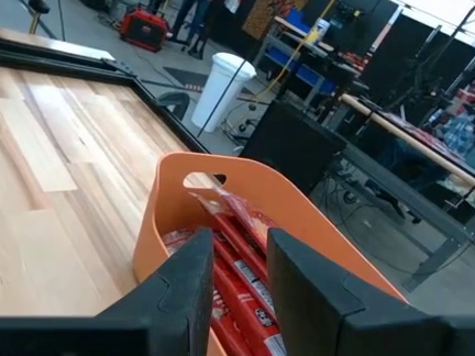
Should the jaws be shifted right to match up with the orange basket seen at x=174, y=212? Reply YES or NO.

NO

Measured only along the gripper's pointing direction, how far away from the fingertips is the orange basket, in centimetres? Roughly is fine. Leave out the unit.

25

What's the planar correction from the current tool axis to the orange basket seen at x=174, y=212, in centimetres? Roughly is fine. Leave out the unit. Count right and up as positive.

(-5, -11)

